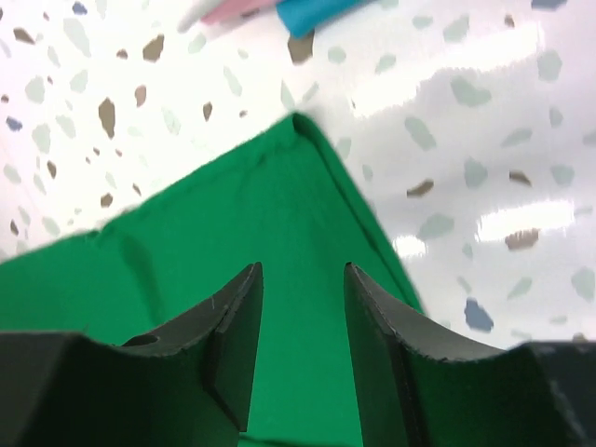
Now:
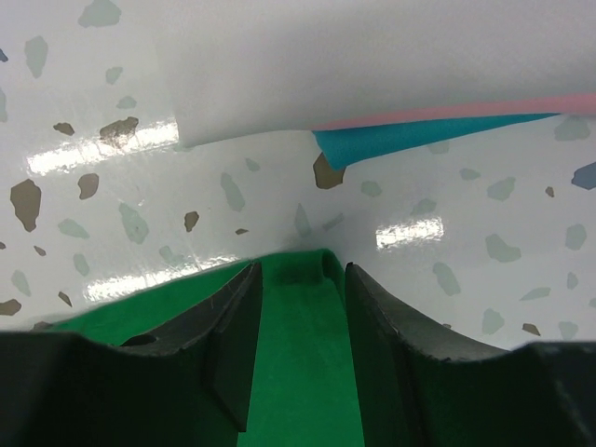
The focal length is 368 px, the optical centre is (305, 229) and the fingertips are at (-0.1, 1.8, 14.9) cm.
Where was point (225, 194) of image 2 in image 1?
[228, 82]
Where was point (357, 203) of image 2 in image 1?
[327, 71]
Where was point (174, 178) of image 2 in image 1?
[192, 77]
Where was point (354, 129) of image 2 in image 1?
out of view
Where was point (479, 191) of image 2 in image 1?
[434, 36]
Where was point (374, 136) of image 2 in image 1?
out of view
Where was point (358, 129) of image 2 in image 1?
out of view
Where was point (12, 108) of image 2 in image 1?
[92, 46]
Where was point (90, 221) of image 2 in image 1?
[145, 123]
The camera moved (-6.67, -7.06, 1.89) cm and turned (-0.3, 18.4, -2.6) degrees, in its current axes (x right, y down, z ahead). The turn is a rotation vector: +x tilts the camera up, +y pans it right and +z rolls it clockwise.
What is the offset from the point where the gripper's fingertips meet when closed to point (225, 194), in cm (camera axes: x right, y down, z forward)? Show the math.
Same point in image 1: (228, 82)
Lens distortion: small
With the camera's turn undone = (228, 82) rotated by (0.3, -18.4, 2.6) degrees = (99, 54)
Disparity in y = 54 - 194 = -140 px
Pixels from centre = 54 - 229 = -175 px
Depth = (focal length * move down - pixels from centre * move ahead) / disparity = (368 * (-7.06) - (-175) * 1.89) / (-140) = (-2598.08 - (-330.75)) / (-140) = -2267.33 / (-140) = 16.2 cm
Right of the camera = (x - centre x) * depth / focal length = (225 - 305) * 16.2 / 368 = -3.5 cm
Down from the camera = (y - centre y) * depth / focal length = (194 - 229) * 16.2 / 368 = -1.5 cm
Offset = (right, down, depth) - fingertips = (-3.5, -1.5, 16.2) - (-0.1, 1.8, 14.9) = (-3.4, -3.3, 1.3) cm
Would closing now pinch that exact spot? no
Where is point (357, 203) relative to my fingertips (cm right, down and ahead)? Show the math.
Same point in image 1: (327, 71)
Lens distortion: small
With the camera's turn undone = (327, 71) rotated by (0.3, -18.4, 2.6) degrees = (214, 62)
Disparity in x = 214 - 357 = -143 px
Pixels from centre = 214 - 305 = -91 px
Depth = (focal length * move right - pixels from centre * move ahead) / disparity = (368 * (-6.67) - (-91) * 1.89) / (-143) = (-2454.56 - (-171.99)) / (-143) = -2282.57 / (-143) = 16.0 cm
Right of the camera = (x - centre x) * depth / focal length = (357 - 305) * 16.0 / 368 = 2.3 cm
Down from the camera = (y - centre y) * depth / focal length = (203 - 229) * 16.0 / 368 = -1.1 cm
Offset = (right, down, depth) - fingertips = (2.3, -1.1, 16.0) - (-0.1, 1.8, 14.9) = (2.4, -2.9, 1.1) cm
Would closing now pinch that exact spot? no
